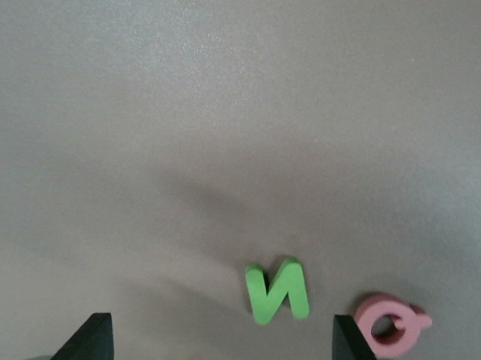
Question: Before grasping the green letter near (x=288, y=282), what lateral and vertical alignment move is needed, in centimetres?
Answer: right by 3.3 centimetres, up by 1.3 centimetres

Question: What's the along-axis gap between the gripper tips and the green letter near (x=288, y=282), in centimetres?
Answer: ~3.3 centimetres

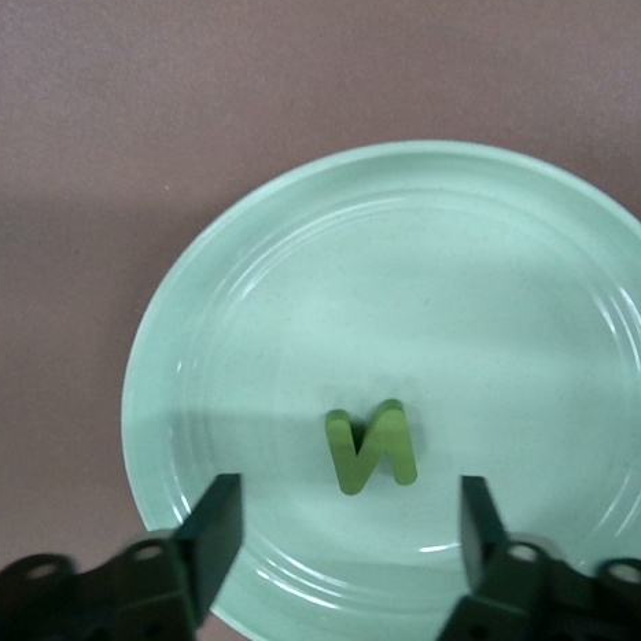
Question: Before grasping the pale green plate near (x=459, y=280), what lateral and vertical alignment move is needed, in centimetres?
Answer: right by 3.6 centimetres, up by 7.3 centimetres

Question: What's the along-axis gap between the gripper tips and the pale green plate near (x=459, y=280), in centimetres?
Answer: ~2.5 centimetres

